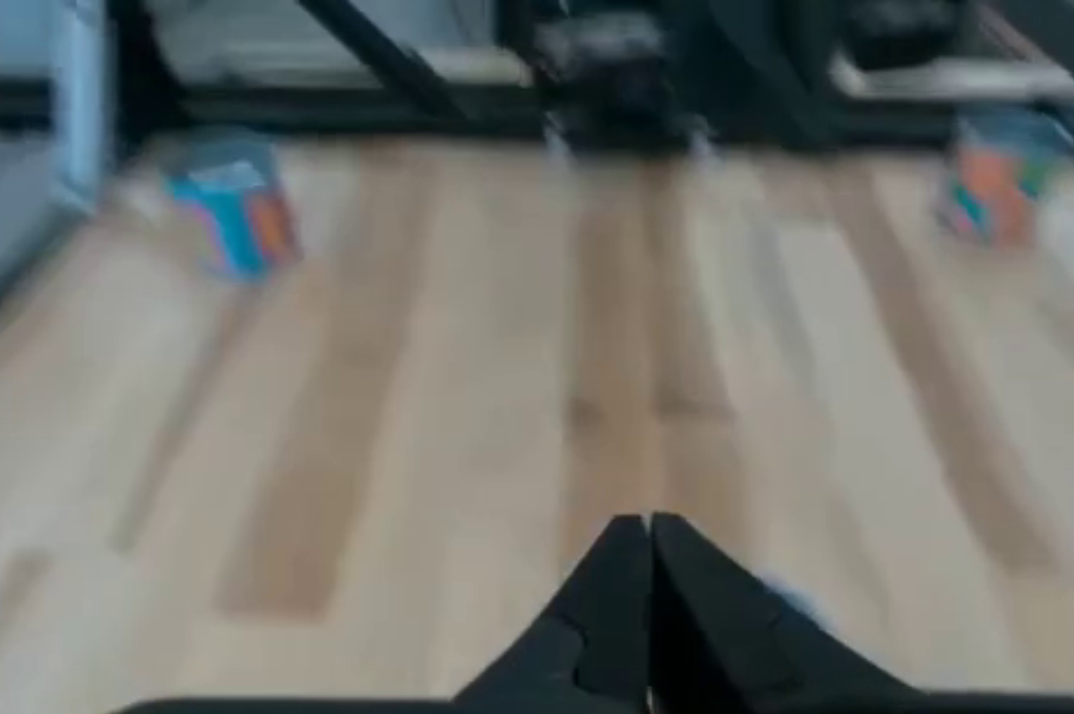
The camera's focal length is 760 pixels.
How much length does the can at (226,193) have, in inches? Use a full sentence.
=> The estimate for the length of the can at (226,193) is 3.4 inches.
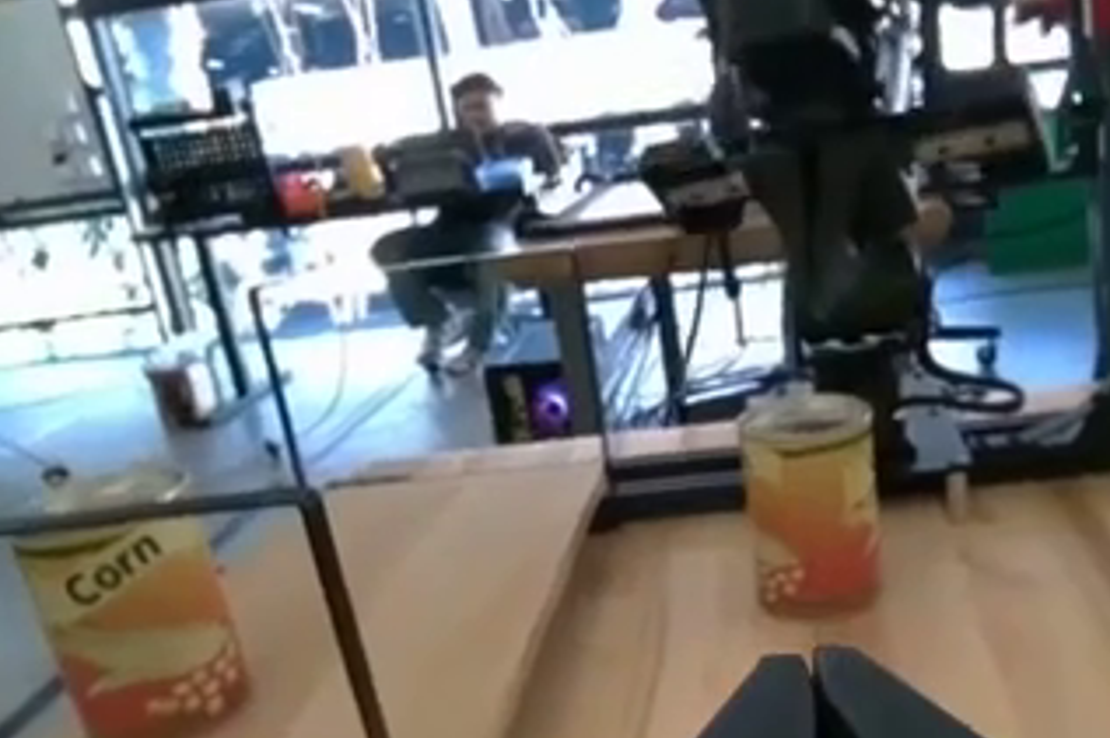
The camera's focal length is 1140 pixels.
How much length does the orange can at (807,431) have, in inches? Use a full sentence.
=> The estimate for the length of the orange can at (807,431) is 4.2 inches.
